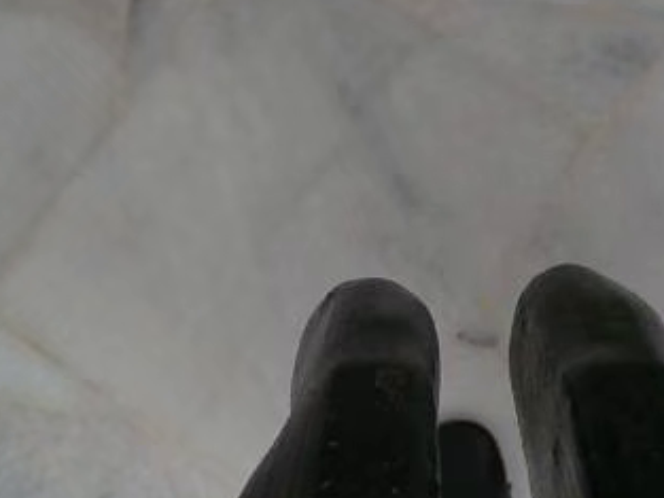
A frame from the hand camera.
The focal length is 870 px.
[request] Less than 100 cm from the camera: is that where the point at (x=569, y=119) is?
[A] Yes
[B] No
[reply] A
